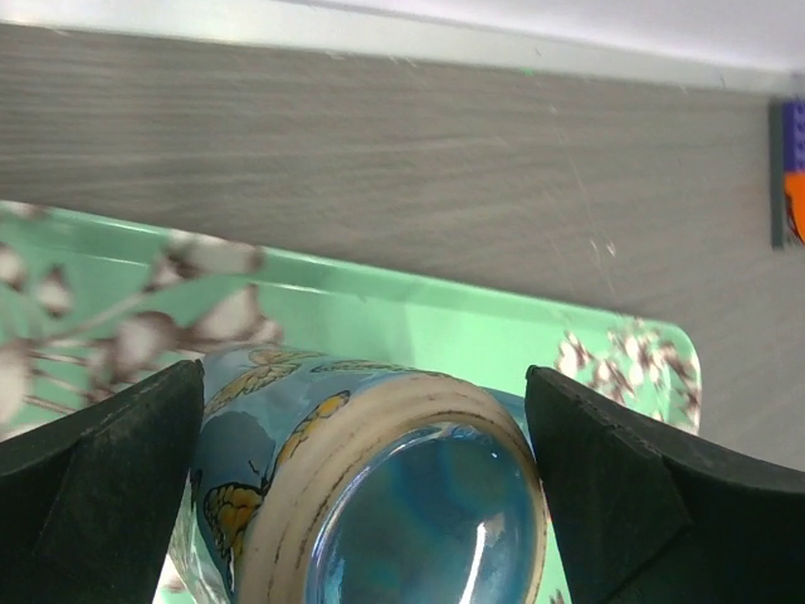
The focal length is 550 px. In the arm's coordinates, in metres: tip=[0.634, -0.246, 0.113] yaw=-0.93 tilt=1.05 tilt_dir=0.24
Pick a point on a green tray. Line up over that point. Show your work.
Green tray: pixel (18, 305)
Spot straight below the gripper: (363, 370)
Offset right in the image ≈ -0.080 m
Offset up in the image ≈ 0.018 m
Image right, in the arm's axes = (cos(yaw), sin(yaw)) = (cos(-0.93), sin(-0.93)) = (0.598, -0.802)
Image up, in the arm's axes = (-sin(yaw), cos(yaw)) = (0.802, 0.598)
Move = offset right * image right + offset up * image up = -0.080 * (0.598, -0.802) + 0.018 * (0.802, 0.598) = (-0.033, 0.075) m
New position = tip + move = (0.634, -0.246) + (-0.033, 0.075) = (0.601, -0.171) m
Distance to move = sqrt((-0.033)^2 + 0.075^2) = 0.082 m
Lined up already (within 0.02 m)? 0.082 >= 0.02, so no
